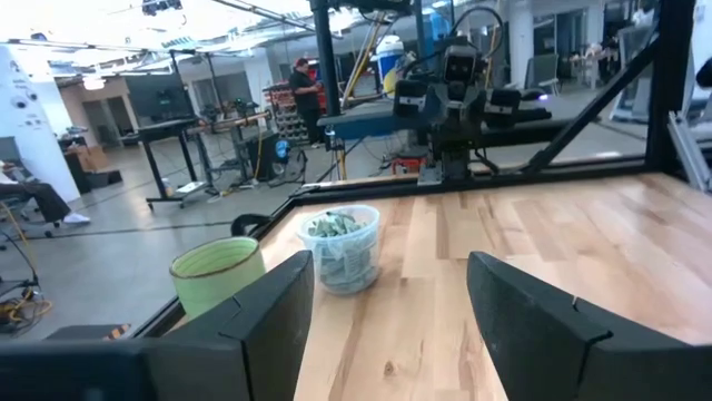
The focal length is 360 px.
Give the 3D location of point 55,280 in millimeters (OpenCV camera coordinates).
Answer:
(-2000, 499, 2342)

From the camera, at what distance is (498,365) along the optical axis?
8.8 centimetres

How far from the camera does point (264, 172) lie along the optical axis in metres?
3.578

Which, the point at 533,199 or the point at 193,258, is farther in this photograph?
the point at 533,199

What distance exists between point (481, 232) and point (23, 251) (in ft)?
12.158

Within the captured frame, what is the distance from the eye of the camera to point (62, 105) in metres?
3.829

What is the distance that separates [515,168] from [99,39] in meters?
4.436

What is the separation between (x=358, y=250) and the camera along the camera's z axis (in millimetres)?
369

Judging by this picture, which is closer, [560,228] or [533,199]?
[560,228]

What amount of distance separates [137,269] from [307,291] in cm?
262.6

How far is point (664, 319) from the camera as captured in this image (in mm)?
271

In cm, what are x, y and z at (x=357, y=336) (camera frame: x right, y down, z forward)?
(-0.1, 11.5, 31.2)

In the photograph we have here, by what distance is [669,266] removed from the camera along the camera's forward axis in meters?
0.320

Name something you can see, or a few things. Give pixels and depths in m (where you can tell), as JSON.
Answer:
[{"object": "sachets", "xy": [332, 226], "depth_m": 0.392}, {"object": "clear cup", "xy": [355, 269]}]

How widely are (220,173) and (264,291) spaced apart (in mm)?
4034

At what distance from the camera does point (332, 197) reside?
61.9cm

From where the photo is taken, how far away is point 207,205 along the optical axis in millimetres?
3128

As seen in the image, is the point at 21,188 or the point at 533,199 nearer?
the point at 533,199
